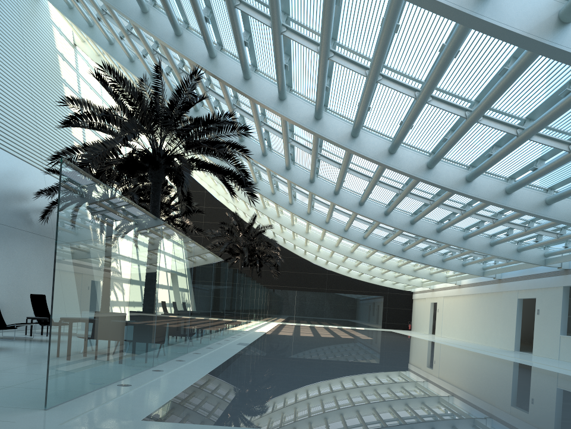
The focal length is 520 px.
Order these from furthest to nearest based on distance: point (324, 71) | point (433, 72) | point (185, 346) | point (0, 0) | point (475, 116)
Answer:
point (0, 0), point (185, 346), point (324, 71), point (475, 116), point (433, 72)

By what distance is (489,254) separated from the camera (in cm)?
1809

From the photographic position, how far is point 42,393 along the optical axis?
6.08 meters

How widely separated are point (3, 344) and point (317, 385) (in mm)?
7449

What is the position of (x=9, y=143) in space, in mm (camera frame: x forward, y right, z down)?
(17823, -9071, -2255)

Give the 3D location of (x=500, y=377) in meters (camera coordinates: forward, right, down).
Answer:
(11.31, 4.91, 3.67)

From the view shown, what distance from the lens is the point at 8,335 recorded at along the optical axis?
1379cm

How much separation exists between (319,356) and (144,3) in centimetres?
956

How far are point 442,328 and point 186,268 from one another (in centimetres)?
2521

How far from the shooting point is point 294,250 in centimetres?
4270

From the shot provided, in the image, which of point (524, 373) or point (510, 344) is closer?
point (524, 373)

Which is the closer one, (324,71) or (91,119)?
(324,71)

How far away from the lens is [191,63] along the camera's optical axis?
572 inches

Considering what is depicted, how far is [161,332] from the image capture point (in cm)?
959

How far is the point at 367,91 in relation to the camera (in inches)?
399

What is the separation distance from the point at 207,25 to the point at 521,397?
9.63m

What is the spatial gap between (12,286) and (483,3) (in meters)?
14.9

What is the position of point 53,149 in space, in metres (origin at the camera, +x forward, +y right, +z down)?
(21.21, -9.10, -2.49)

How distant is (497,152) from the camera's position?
1050cm

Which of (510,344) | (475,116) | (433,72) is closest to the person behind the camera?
(433,72)

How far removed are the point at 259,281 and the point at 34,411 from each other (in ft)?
124

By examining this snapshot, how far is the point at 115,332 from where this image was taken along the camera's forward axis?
717cm

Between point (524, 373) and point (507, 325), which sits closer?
point (524, 373)
